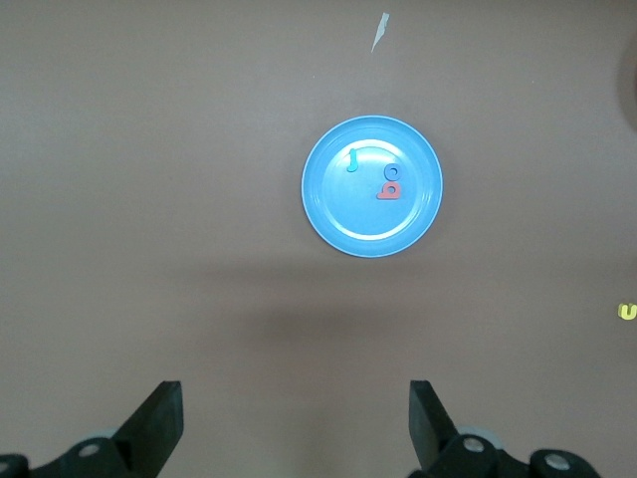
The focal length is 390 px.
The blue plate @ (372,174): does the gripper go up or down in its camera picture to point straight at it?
Up.
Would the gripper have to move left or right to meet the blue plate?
Right.
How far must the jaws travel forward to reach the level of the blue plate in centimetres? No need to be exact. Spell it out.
Forty centimetres.
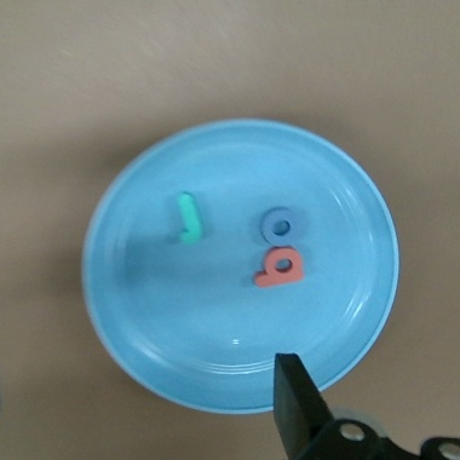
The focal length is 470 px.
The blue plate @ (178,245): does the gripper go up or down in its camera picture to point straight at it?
Up.
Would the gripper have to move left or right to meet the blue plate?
Right.
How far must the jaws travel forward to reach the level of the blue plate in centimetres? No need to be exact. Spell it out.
Fifteen centimetres.
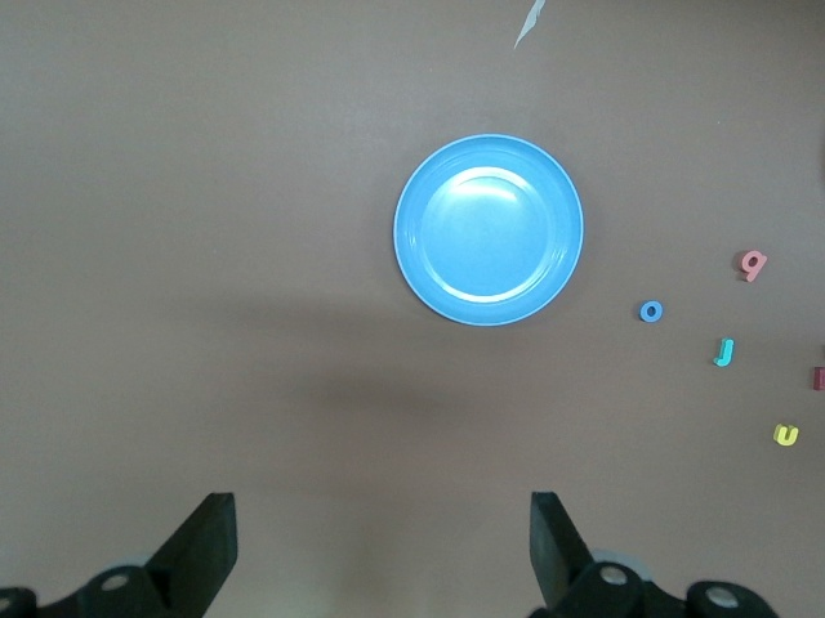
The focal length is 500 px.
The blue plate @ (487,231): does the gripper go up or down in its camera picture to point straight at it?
Up.
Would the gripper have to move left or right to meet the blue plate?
Right.
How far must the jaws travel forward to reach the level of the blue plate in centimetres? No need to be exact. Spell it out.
Thirty-eight centimetres.
